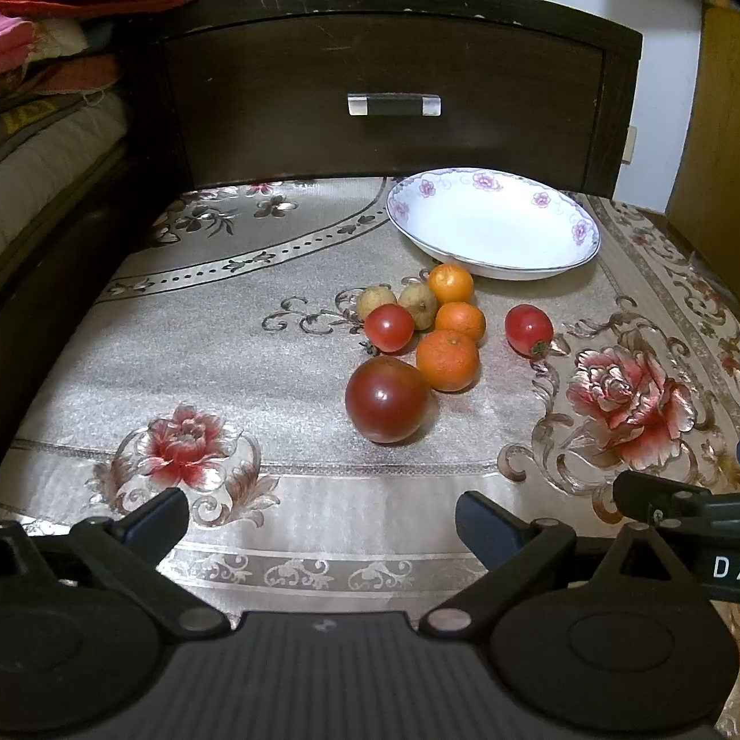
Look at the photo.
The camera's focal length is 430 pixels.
Looking at the small bright red tomato @ (387, 325), how wide is it in centimetres? Reply in plain English. The small bright red tomato @ (387, 325) is approximately 2.8 centimetres in width.
Compute the depth of the white bowl @ (501, 224) in camera coordinates. (Unit: centimetres) Reply in plain English. The range from the camera to the white bowl @ (501, 224) is 33.9 centimetres.
How much distance separates the camera from the small bright red tomato @ (387, 325) in centimetres? Reply in plain English. From the lens, the small bright red tomato @ (387, 325) is about 24.3 centimetres away.
Not the pixel distance, the real one: how far is the white bowl @ (501, 224) from the small bright red tomato @ (387, 325) in centimetres? Reply in plain English. The vector from the white bowl @ (501, 224) to the small bright red tomato @ (387, 325) has a length of 19.3 centimetres.
